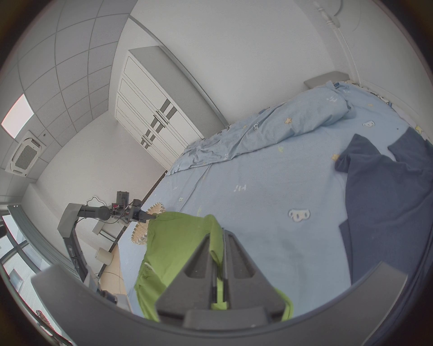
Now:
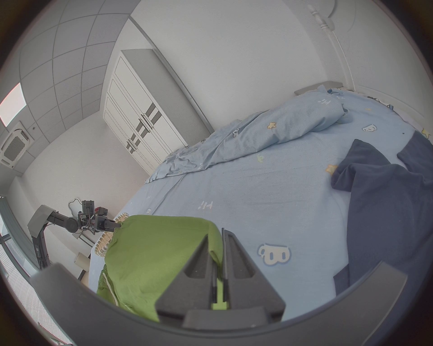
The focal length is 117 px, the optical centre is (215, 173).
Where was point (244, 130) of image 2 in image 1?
[263, 124]
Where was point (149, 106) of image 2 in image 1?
[164, 102]
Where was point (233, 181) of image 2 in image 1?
[260, 168]
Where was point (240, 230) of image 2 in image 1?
[273, 202]
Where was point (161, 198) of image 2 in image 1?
[191, 187]
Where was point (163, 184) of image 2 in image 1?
[189, 175]
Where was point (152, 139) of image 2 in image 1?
[168, 133]
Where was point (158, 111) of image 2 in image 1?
[173, 107]
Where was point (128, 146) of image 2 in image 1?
[143, 142]
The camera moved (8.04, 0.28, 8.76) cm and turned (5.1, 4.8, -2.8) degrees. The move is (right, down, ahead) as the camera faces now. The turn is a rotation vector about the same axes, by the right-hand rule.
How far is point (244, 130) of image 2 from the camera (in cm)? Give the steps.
In image 1: (263, 124)
Lens distortion: too large to triangulate
Depth: about 49.5 cm
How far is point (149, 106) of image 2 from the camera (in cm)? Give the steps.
In image 1: (164, 102)
Lens distortion: too large to triangulate
Depth: about 111.8 cm
